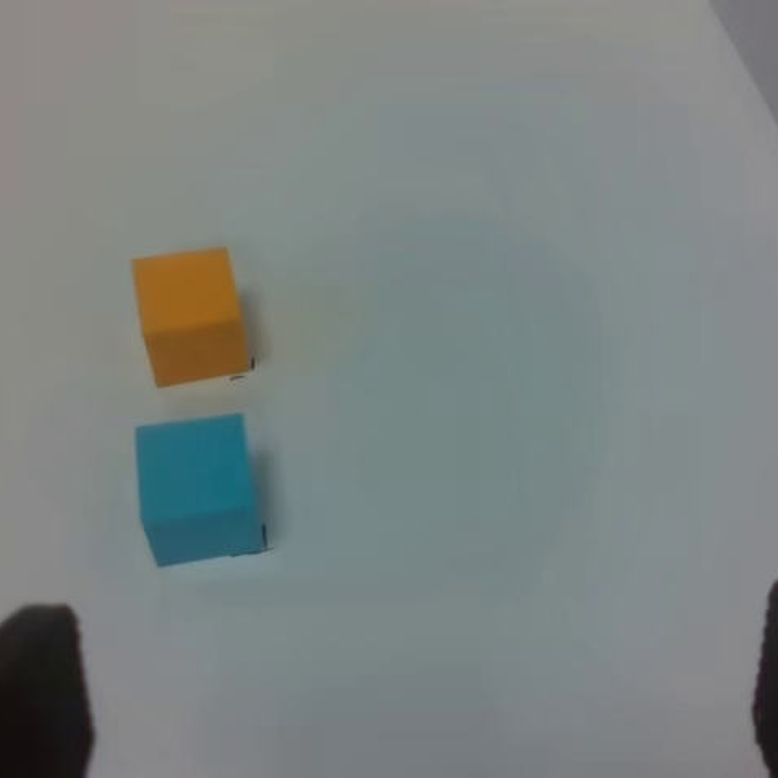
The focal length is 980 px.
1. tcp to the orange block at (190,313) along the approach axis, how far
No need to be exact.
The approach-axis offset between the TCP and the orange block at (190,313) is 11 in.
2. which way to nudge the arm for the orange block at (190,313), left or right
Aligning the TCP with the orange block at (190,313) requires a shift to the left.
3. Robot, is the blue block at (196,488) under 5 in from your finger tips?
no
